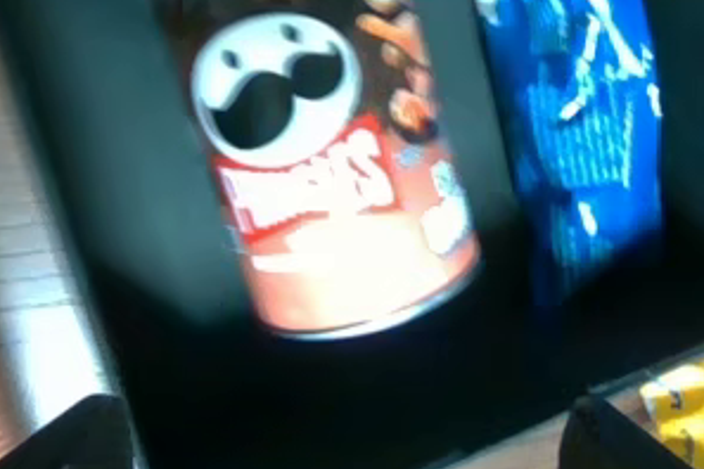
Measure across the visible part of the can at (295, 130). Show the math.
Physical span ≈ 5.9 cm
Endpoints: (208, 153), (435, 94)
Span in the image = √((435 − 208)² + (153 − 94)²) = 235 px
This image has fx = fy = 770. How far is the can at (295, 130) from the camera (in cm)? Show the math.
Distance from the camera = focal length × physical span ÷ span in the image = 770 × 5.9 ÷ 235 = 19.3 cm
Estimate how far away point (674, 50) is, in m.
0.240
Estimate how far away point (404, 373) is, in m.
0.244
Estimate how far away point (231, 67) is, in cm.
18.1
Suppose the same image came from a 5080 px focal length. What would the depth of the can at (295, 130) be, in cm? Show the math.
Distance from the camera = focal length × physical span ÷ span in the image = 5080 × 5.9 ÷ 235 = 127.5 cm
